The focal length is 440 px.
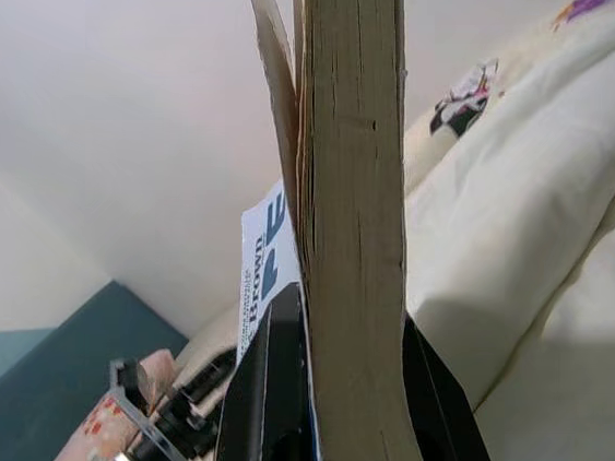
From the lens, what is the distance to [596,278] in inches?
11.72

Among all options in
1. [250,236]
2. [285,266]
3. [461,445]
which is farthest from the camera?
[250,236]

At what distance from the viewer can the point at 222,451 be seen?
0.063 metres

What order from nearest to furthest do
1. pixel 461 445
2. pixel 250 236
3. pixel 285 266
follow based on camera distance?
pixel 461 445, pixel 285 266, pixel 250 236

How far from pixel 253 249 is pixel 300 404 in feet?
0.476

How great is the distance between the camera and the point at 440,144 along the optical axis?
2.819 feet

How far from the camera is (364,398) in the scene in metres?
0.066

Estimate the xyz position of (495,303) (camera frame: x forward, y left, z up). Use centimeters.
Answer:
(30.8, -13.0, -5.0)

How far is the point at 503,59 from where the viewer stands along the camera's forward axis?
0.846m

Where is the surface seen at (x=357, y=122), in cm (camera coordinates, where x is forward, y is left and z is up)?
(7.3, -0.8, 1.8)

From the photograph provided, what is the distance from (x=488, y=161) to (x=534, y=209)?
0.157m

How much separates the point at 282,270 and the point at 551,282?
9.34 inches

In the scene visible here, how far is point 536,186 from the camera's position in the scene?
36.6cm

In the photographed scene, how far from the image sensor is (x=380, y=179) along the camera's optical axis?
7.1cm

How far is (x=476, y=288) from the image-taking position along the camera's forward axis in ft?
1.043

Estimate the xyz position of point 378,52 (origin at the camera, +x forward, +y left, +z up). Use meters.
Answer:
(0.076, -0.012, 0.030)

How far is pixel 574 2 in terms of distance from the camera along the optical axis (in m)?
0.773

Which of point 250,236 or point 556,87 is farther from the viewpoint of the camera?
point 556,87

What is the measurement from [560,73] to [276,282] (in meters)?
0.462

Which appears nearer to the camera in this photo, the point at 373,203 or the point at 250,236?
the point at 373,203

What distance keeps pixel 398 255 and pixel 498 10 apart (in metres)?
0.915

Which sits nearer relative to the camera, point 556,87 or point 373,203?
point 373,203
